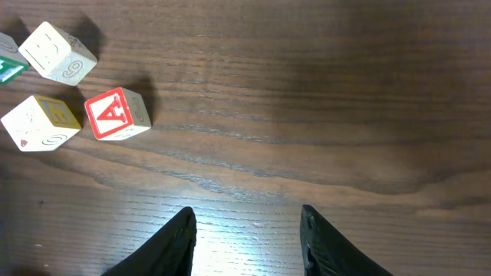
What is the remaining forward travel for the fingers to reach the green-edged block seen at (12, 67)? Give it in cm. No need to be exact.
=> 13 cm or so.
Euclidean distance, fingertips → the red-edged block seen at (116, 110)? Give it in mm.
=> Roughly 128 mm.
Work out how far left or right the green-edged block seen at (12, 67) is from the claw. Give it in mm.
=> Around 188 mm left.
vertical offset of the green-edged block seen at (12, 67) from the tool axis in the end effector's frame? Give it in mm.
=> The gripper should go 39 mm up.
